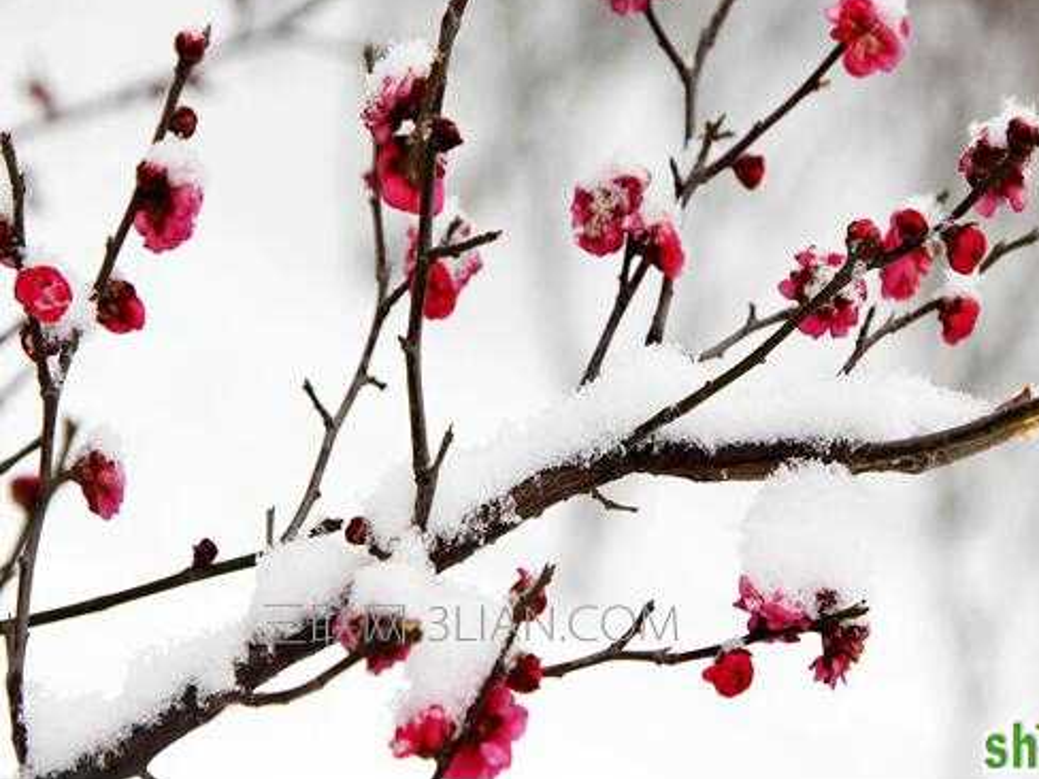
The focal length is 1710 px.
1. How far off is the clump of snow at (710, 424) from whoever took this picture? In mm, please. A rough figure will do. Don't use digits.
four hundred eighty-eight millimetres
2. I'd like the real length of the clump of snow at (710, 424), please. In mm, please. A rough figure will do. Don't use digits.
one hundred eighty-two millimetres
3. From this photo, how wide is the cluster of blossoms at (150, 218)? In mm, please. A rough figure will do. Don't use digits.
forty-seven millimetres
